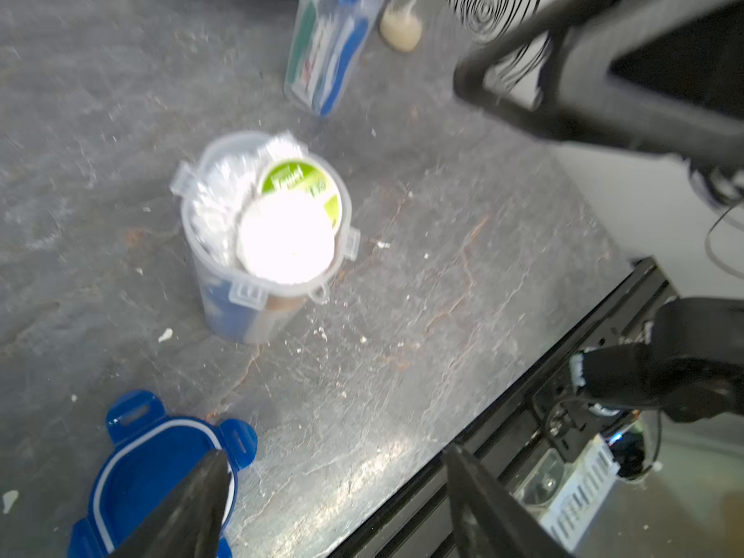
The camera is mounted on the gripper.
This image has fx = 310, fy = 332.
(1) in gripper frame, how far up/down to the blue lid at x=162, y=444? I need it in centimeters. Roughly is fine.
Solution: Down by 10 centimeters.
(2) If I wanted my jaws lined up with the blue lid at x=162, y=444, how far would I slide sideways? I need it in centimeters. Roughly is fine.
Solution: Left by 12 centimeters.
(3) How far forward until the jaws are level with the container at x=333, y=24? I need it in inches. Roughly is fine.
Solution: About 11 inches.
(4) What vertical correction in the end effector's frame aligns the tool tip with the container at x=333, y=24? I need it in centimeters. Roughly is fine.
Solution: Up by 16 centimeters.
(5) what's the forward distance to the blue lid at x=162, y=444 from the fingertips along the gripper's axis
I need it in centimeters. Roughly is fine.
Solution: About 8 centimeters.
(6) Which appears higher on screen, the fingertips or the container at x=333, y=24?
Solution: The container at x=333, y=24.
